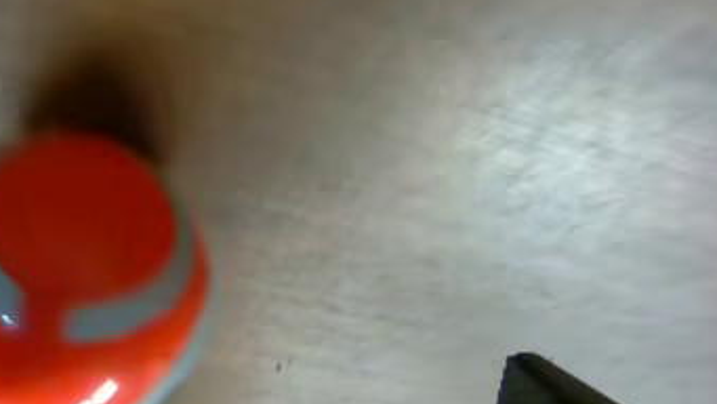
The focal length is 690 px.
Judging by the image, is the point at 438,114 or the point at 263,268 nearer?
the point at 438,114

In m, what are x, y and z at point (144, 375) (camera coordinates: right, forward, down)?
(-0.037, 0.115, 0.030)

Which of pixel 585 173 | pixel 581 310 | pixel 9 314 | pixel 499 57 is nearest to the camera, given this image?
pixel 9 314

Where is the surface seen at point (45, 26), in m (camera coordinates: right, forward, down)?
(-0.057, 0.115, -0.032)

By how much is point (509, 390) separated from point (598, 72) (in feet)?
0.209

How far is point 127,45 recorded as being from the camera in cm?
12.0

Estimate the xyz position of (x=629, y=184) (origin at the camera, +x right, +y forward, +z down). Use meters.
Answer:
(0.056, 0.155, -0.004)

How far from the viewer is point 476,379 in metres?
0.211

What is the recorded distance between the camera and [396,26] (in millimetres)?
122

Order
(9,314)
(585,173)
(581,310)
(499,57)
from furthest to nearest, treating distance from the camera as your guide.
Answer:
(581,310) → (585,173) → (499,57) → (9,314)

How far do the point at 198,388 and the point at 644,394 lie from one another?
132 millimetres

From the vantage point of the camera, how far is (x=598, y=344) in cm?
19.9

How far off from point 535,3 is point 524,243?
0.209 ft

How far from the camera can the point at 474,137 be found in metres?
0.142

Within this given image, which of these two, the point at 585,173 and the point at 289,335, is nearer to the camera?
the point at 585,173

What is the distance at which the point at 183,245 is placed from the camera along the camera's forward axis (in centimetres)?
12.3

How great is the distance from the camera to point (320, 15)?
0.390 ft

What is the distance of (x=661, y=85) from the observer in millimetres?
136

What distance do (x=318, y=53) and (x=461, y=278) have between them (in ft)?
0.248

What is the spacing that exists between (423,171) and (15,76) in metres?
0.085

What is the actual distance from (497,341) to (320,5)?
0.115 metres

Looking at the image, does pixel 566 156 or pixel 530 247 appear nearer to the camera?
pixel 566 156

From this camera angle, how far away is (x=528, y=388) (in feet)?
0.304
